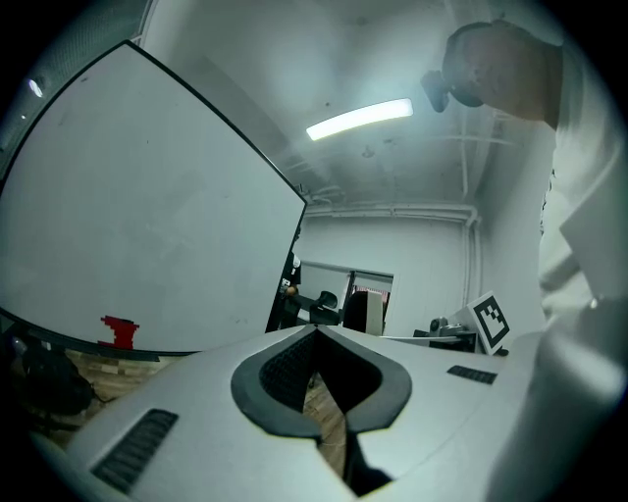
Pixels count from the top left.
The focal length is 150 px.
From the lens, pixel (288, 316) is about 73.0 in away.
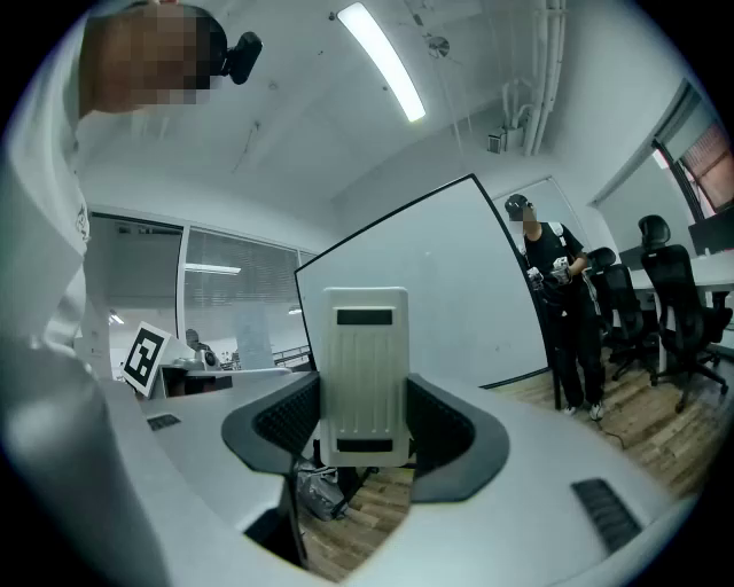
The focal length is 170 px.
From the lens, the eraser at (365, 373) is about 3.6 in away.
